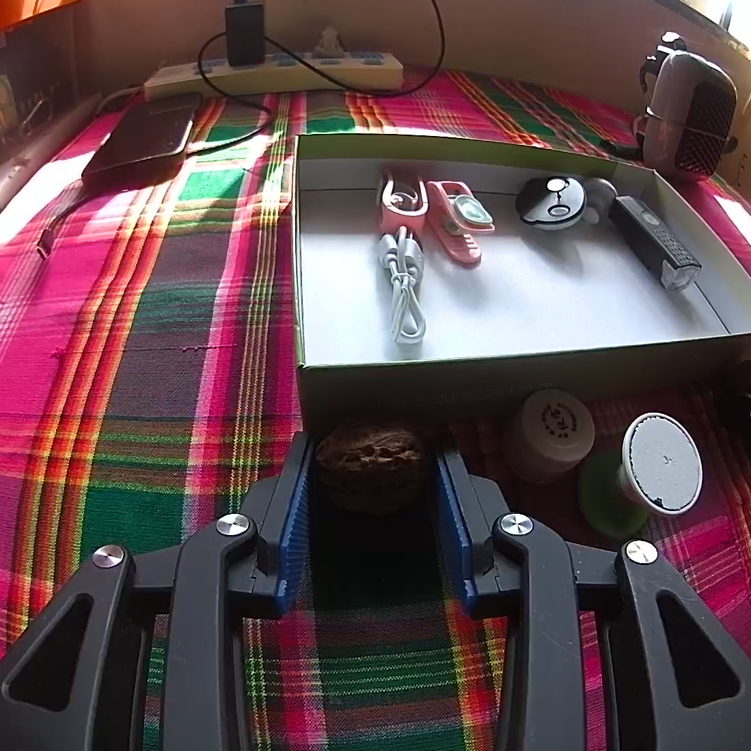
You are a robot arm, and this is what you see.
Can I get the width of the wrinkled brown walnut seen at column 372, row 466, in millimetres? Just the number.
28
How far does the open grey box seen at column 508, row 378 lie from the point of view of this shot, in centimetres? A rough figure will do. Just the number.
12
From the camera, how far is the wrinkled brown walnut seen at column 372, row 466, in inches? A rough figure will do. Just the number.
4
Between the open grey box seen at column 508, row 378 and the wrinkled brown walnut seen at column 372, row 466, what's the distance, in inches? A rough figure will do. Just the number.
2
